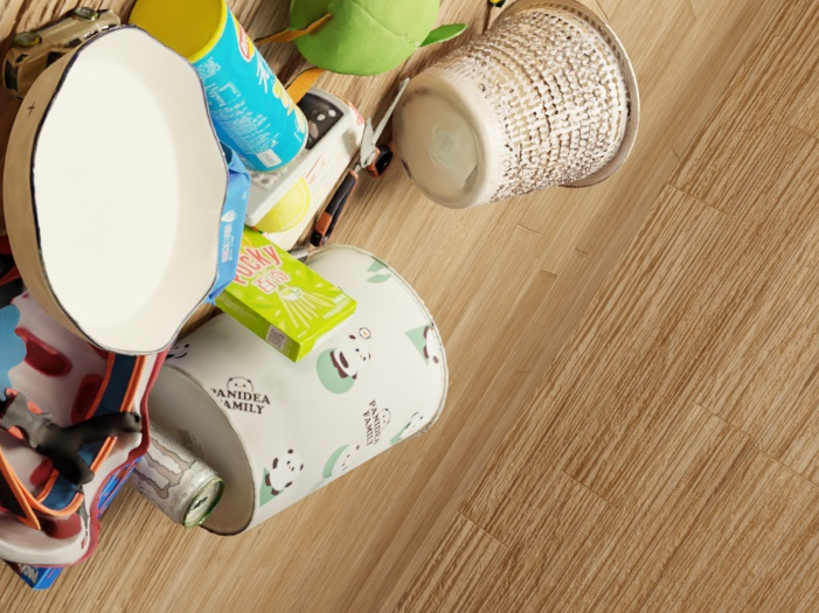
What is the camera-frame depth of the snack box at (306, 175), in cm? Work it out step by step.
Edges: (344, 100), (261, 231)
True size across the view ≈ 15.5 cm
Size in pixels = sqrt((344 - 261)^2 + (231 - 100)^2) = 155 px
Focal length ≈ 1070 px
Depth = focal length * true size / size in pixels = 1070 * 15.5 / 155 = 107.0 cm
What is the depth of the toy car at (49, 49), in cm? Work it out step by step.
Edges: (5, 88), (110, 9)
True size across the view ≈ 8.5 cm
Size in pixels = sqrt((110 - 5)^2 + (88 - 9)^2) = 131 px
Depth = focal length * true size / size in pixels = 1070 * 8.5 / 131 = 69.4 cm
